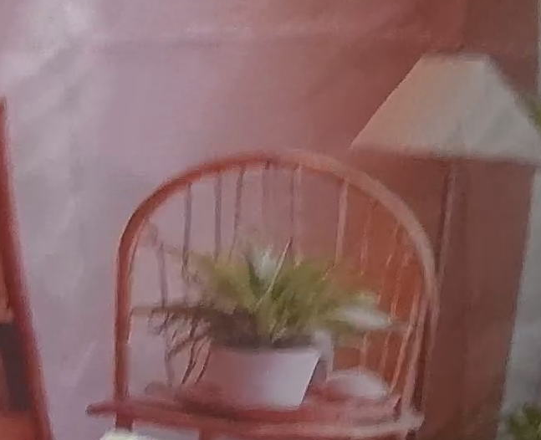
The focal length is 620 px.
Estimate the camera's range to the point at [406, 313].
0.744 m
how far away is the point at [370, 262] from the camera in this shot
0.734 m
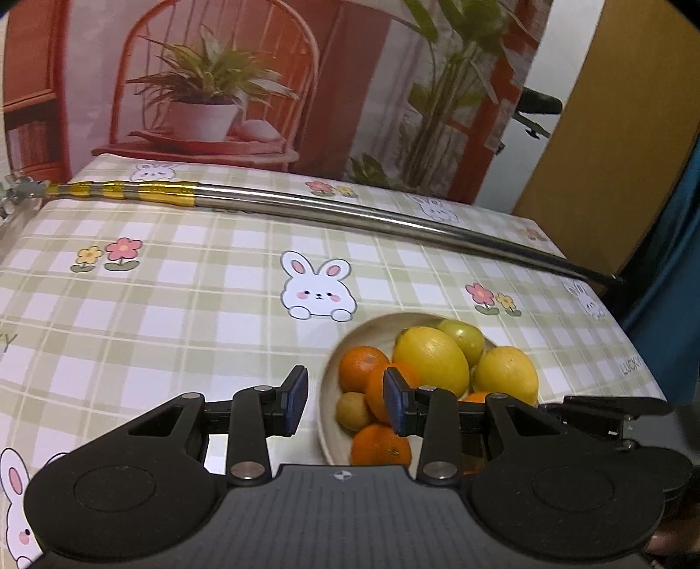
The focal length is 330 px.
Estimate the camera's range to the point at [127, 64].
0.384 m
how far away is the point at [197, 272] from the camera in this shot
0.275 m
